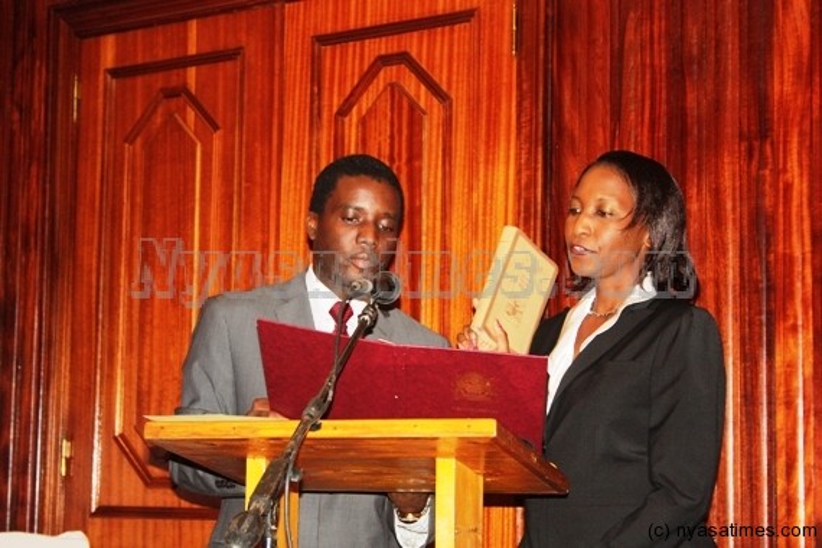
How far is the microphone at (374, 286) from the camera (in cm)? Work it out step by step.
Edge pixels: (347, 287), (400, 287)
True size across the view ≈ 10.0 cm
Size in the image = 400 - 347 = 53 px
Focal length ≈ 1180 px
Distance = focal length * true size / size in the image = 1180 * 10.0 / 53 = 222.6 cm
